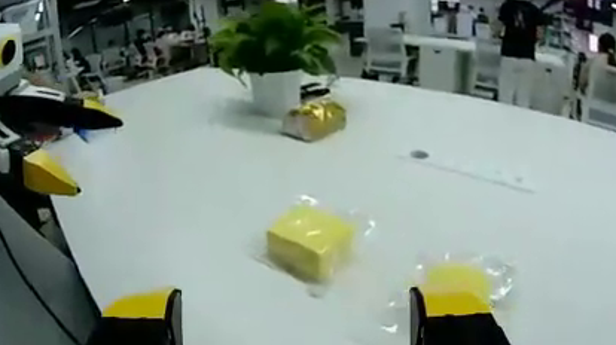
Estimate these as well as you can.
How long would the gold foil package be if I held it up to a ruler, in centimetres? 15.2 centimeters.
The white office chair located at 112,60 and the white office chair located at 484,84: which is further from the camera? The white office chair located at 112,60.
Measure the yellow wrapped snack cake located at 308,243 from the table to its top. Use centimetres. 4.1 centimeters.
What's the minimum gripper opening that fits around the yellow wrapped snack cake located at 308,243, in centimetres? 9.5 centimeters.
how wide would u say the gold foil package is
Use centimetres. 8.8 centimeters.
